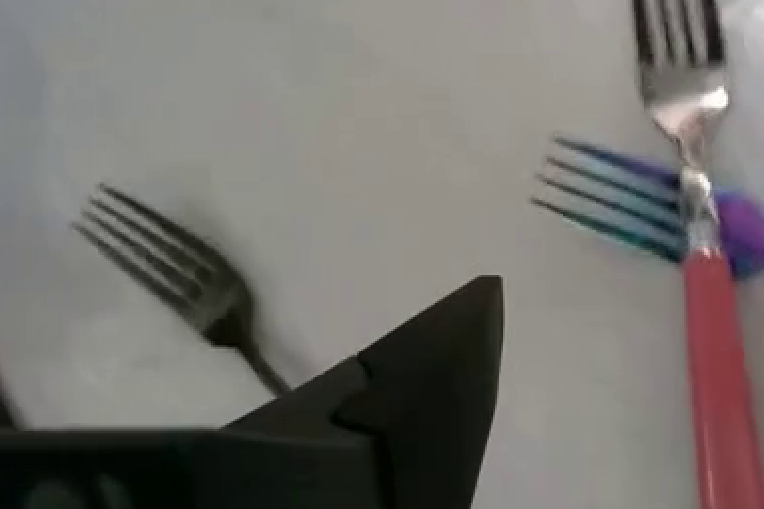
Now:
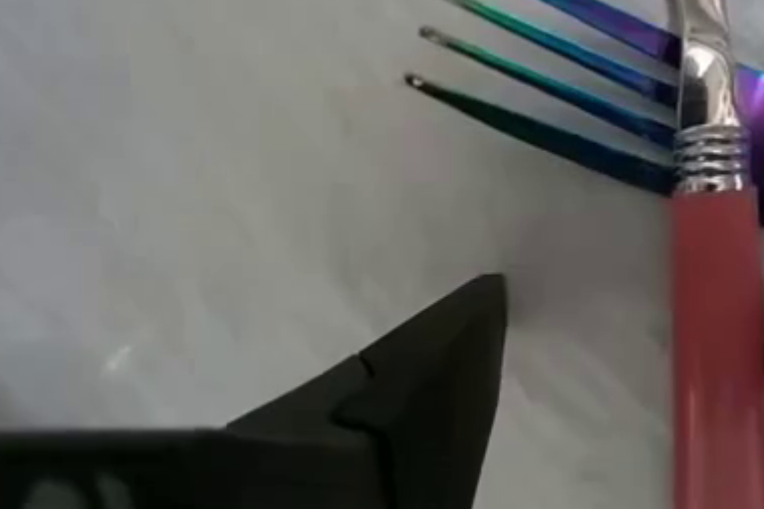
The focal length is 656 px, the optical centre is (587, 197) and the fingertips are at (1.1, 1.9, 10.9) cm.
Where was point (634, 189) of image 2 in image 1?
[662, 253]
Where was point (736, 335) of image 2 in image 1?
[727, 352]
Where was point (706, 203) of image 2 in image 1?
[700, 257]
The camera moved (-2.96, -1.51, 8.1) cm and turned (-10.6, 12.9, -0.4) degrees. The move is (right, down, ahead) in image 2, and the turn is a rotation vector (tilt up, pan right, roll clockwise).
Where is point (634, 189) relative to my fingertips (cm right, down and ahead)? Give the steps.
In image 1: (662, 253)
Lens distortion: small
Without the rotation = (662, 253) rotated by (10.6, -12.9, 0.4) degrees = (513, 131)
Disparity in x = 513 - 634 = -121 px
Pixels from centre = 513 - 587 = -74 px
Depth = (focal length * move right - pixels from centre * move ahead) / disparity = (656 * (-2.96) - (-74) * 8.1) / (-121) = (-1941.76 - (-599.4)) / (-121) = -1342.36 / (-121) = 11.1 cm
Right of the camera = (x - centre x) * depth / focal length = (634 - 587) * 11.1 / 656 = 0.8 cm
Down from the camera = (y - centre y) * depth / focal length = (189 - 197) * 11.1 / 656 = -0.1 cm
Offset = (right, down, depth) - fingertips = (0.8, -0.1, 11.1) - (1.1, 1.9, 10.9) = (-0.3, -2.0, 0.2) cm
Between the fingers? maybe
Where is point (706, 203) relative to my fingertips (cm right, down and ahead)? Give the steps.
In image 1: (700, 257)
Lens distortion: small
Without the rotation = (700, 257) rotated by (10.6, -12.9, 0.4) degrees = (551, 135)
Disparity in x = 551 - 706 = -155 px
Pixels from centre = 551 - 587 = -36 px
Depth = (focal length * move right - pixels from centre * move ahead) / disparity = (656 * (-2.96) - (-36) * 8.1) / (-155) = (-1941.76 - (-291.6)) / (-155) = -1650.16 / (-155) = 10.6 cm
Right of the camera = (x - centre x) * depth / focal length = (706 - 587) * 10.6 / 656 = 1.9 cm
Down from the camera = (y - centre y) * depth / focal length = (203 - 197) * 10.6 / 656 = 0.1 cm
Offset = (right, down, depth) - fingertips = (1.9, 0.1, 10.6) - (1.1, 1.9, 10.9) = (0.8, -1.8, -0.3) cm
Between the fingers? maybe
